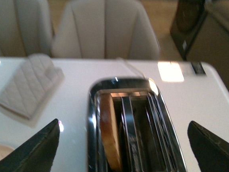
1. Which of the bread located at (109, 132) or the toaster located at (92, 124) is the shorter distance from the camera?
bread
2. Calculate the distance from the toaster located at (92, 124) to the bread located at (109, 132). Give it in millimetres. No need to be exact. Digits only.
59
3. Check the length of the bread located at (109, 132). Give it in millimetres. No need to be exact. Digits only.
140
